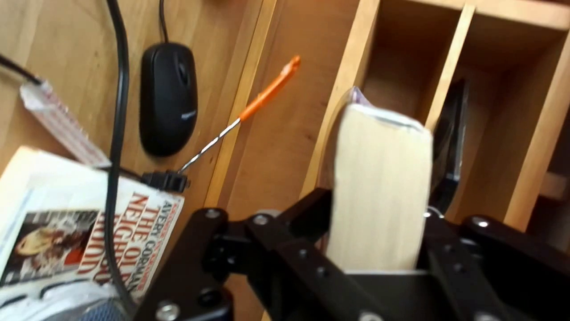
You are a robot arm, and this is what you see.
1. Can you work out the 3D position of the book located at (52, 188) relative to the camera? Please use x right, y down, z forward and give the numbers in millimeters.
(-150, 17, 209)
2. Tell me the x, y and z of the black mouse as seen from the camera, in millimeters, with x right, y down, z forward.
(-100, -60, 277)
